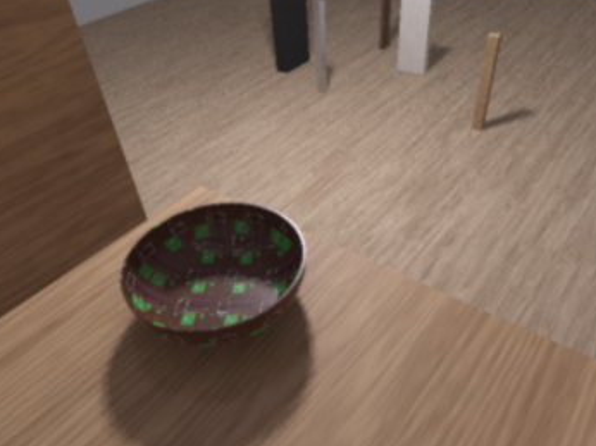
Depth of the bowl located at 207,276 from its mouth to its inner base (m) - 0.07 m
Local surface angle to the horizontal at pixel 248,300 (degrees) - 0 degrees
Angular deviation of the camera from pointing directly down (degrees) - 51 degrees
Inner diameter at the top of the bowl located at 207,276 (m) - 0.24 m
